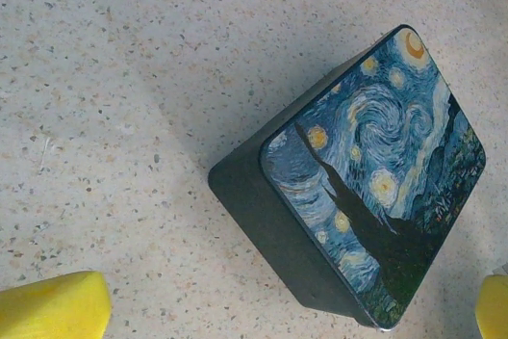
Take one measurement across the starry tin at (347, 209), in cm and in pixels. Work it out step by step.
Physical span ≈ 18.1 cm
Edges: (273, 268), (465, 118)
Apparent span = √((465 - 273)² + (268 - 118)²) = 244 px
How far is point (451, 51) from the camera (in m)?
0.44
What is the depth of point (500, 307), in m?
0.08
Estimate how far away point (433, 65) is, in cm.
27.7
